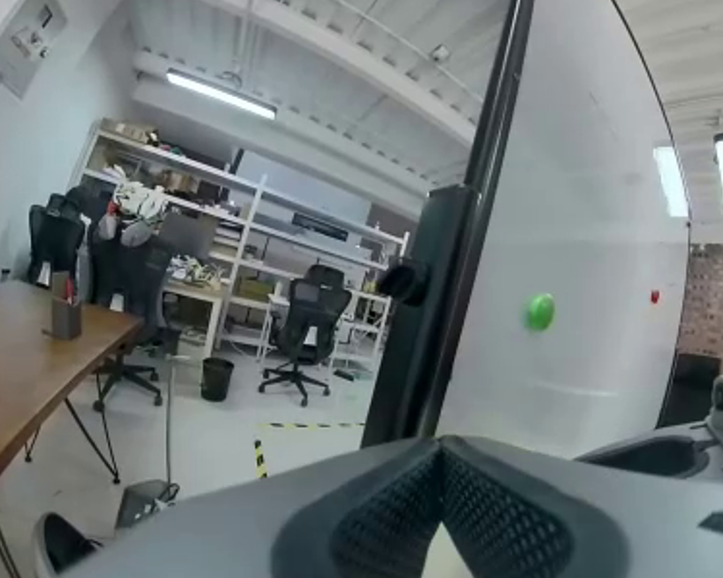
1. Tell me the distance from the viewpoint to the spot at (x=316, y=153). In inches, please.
About 178.6 in.
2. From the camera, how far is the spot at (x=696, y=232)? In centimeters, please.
Around 214.5 cm.
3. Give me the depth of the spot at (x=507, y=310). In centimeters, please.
That's 21.8 cm.
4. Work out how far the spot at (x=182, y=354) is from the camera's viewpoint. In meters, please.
It's roughly 2.943 m from the lens.
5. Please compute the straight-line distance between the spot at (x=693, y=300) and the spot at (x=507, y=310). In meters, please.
My estimate is 4.293 m.
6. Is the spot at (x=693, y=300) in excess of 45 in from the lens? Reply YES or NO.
YES
